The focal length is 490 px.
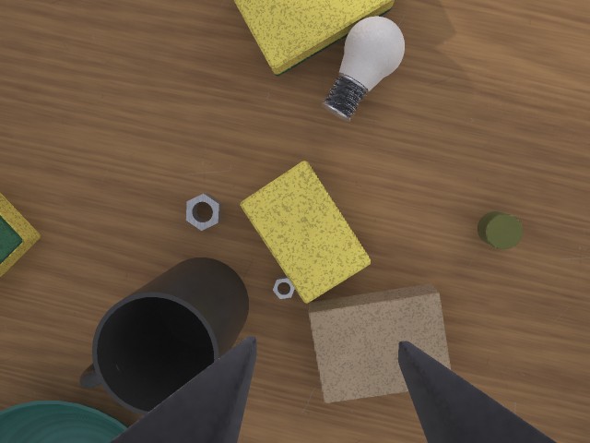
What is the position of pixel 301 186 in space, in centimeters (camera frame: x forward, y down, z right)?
(35.7, -2.5, 0.5)

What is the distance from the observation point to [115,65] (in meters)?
0.389

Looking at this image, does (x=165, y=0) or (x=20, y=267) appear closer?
(x=165, y=0)

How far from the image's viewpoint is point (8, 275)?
16.29 inches

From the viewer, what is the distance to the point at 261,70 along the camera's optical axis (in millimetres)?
382

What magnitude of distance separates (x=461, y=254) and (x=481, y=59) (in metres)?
0.150

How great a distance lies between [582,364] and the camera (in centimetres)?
39.1

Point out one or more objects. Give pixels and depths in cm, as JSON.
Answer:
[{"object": "nut", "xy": [279, 292], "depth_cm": 39.5}, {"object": "bulb", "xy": [364, 64], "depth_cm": 34.0}, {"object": "cylinder", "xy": [500, 230], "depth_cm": 36.2}, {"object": "box", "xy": [373, 339], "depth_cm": 36.8}, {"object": "sponge", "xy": [305, 232], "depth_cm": 36.1}, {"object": "mug", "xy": [167, 333], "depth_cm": 40.0}]

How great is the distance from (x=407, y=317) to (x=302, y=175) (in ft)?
0.428

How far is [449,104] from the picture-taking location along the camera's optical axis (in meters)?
0.376

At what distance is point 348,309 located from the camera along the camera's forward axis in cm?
36.6

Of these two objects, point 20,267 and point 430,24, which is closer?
point 430,24

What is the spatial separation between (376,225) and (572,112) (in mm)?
170

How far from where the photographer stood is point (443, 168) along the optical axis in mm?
381

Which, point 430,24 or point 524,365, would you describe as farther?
point 524,365

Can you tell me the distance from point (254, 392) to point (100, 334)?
0.533ft

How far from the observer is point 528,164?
14.83 inches

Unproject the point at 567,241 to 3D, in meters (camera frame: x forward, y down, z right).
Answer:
(0.381, 0.015, 0.212)
